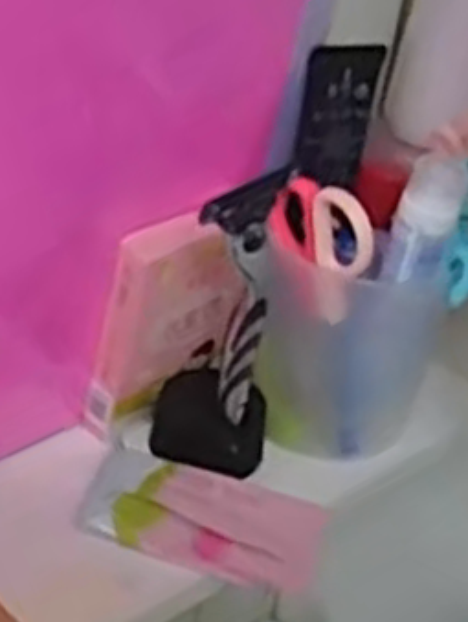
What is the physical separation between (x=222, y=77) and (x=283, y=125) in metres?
0.033

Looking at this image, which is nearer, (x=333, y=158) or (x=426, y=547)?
(x=333, y=158)

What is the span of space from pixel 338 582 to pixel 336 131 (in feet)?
1.077

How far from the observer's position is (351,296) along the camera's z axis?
47.6 cm

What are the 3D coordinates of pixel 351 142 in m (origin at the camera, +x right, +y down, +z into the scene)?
(0.047, -0.068, 0.506)

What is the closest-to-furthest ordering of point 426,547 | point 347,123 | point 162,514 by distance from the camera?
point 162,514
point 347,123
point 426,547

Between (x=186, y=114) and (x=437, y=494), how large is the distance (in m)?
0.283

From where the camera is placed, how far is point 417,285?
471 millimetres

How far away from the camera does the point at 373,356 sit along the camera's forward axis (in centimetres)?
49.4

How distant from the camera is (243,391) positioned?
0.474 m

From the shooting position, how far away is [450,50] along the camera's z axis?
0.517 meters

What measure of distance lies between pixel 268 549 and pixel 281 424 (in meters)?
0.063

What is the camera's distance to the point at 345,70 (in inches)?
19.41

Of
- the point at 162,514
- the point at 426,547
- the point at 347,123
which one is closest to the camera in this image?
the point at 162,514

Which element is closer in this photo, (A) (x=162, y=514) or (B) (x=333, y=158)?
(A) (x=162, y=514)

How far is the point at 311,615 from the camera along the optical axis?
75.6 centimetres

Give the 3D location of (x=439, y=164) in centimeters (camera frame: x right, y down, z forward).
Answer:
(7.4, -5.2, 45.2)

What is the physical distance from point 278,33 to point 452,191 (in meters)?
0.088

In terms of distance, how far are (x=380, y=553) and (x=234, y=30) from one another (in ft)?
1.145

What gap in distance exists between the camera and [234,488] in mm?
477

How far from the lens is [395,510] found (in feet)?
2.232

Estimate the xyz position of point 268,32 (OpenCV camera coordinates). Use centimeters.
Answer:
(1.2, -10.3, 46.5)

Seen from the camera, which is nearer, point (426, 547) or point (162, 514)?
point (162, 514)
